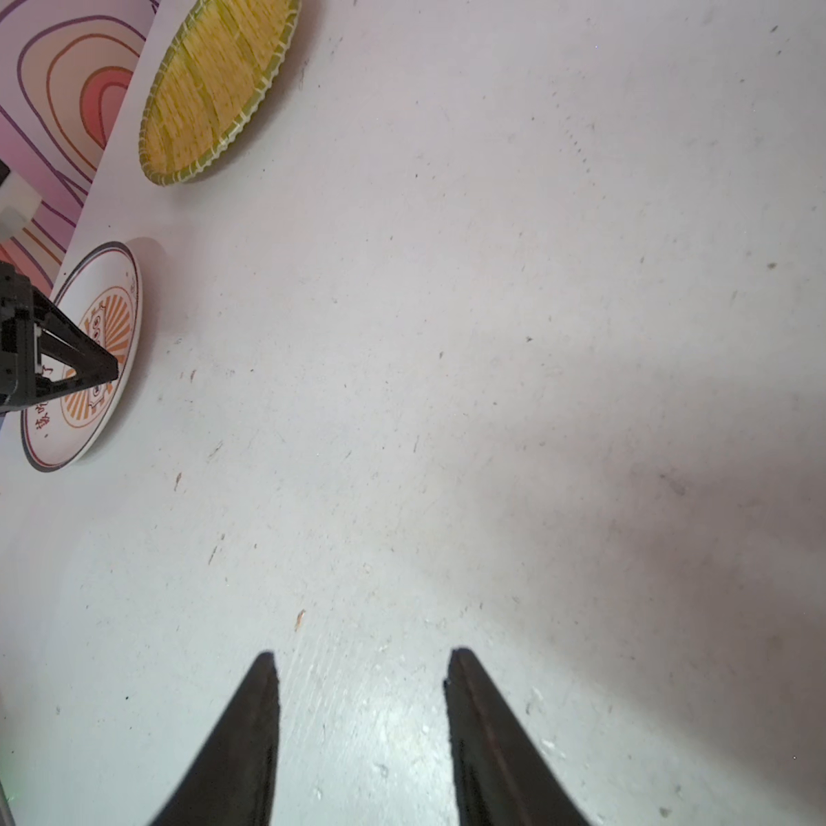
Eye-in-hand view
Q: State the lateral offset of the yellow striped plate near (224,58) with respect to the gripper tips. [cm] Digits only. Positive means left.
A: 11.3
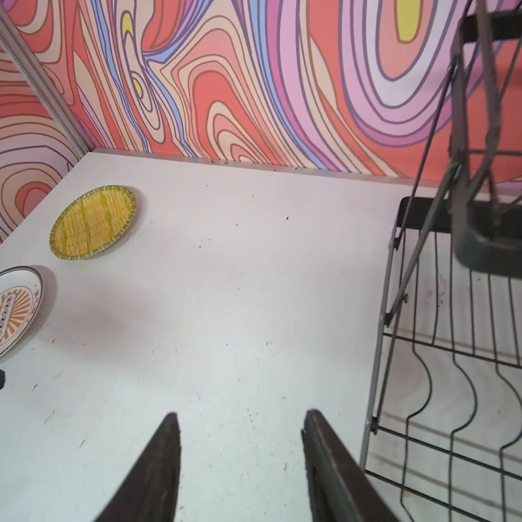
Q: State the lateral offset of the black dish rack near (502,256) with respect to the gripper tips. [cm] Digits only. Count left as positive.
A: -10.2
